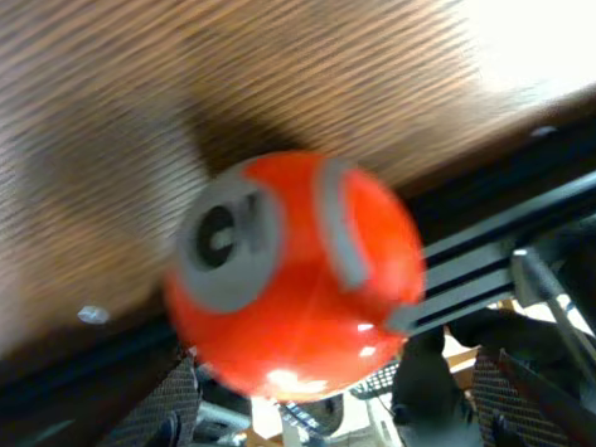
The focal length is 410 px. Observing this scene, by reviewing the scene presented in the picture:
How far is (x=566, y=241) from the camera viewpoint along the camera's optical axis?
11.8cm

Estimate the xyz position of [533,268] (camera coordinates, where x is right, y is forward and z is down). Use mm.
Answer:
(77, 127, 15)

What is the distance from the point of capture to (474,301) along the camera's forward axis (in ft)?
0.493

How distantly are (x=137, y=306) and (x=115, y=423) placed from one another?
89mm

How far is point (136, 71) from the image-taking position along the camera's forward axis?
0.293 ft

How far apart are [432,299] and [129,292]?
105 millimetres

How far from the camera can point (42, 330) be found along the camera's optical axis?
154 mm

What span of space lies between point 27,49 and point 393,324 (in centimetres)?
8.8

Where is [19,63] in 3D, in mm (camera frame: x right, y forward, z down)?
(-54, 85, -31)

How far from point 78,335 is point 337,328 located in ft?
0.415

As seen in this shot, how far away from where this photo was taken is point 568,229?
115 millimetres

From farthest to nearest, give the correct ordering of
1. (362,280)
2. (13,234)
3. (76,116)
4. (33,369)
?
(33,369)
(13,234)
(76,116)
(362,280)

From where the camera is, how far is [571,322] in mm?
134

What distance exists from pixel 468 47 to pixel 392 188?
0.046 meters

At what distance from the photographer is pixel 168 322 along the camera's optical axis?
156mm

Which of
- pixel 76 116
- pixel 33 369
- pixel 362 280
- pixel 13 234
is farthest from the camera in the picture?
pixel 33 369

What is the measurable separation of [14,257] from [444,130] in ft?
0.420

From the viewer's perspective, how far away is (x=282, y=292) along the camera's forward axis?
2.91 inches

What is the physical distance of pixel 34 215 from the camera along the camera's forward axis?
0.115 meters

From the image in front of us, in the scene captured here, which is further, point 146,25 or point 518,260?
point 518,260

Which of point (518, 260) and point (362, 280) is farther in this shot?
point (518, 260)

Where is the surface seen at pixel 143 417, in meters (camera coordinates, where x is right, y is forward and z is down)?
(-0.028, 0.076, 0.035)
